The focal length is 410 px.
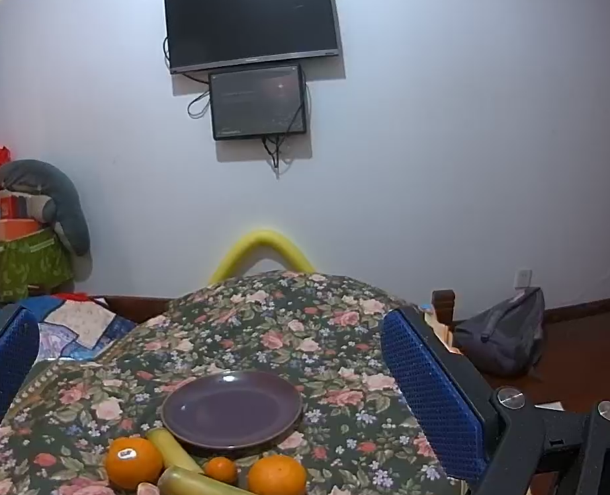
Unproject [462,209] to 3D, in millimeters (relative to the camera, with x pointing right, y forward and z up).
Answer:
(718, 1747, 150)

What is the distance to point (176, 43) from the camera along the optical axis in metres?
1.54

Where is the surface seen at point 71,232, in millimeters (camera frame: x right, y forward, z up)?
(-1116, 1744, 51)

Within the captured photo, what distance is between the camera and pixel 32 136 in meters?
1.75

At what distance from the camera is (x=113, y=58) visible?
1640 mm

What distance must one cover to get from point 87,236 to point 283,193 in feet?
3.19

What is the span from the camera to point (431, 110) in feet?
5.38

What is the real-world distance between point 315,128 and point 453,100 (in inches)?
24.91

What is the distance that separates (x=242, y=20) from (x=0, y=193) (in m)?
1.46

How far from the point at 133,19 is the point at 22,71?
0.73 meters

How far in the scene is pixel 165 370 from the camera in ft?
2.26

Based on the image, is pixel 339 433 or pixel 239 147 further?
pixel 239 147

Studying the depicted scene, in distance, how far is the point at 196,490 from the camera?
1.161 feet

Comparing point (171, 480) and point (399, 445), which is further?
point (399, 445)

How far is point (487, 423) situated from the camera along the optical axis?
0.251 ft

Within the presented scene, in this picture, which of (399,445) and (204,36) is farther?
(204,36)

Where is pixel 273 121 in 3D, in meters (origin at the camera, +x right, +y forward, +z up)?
(-0.119, 1.609, 0.510)

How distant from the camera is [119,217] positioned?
184.0 centimetres

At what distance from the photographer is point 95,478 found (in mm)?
382

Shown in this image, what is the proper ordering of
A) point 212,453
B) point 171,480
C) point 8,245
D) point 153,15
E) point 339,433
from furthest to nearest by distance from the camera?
point 153,15 > point 8,245 > point 339,433 > point 212,453 > point 171,480

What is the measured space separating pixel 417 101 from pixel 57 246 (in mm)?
1838

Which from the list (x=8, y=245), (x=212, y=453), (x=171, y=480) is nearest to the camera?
(x=171, y=480)

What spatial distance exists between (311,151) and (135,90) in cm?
86.3
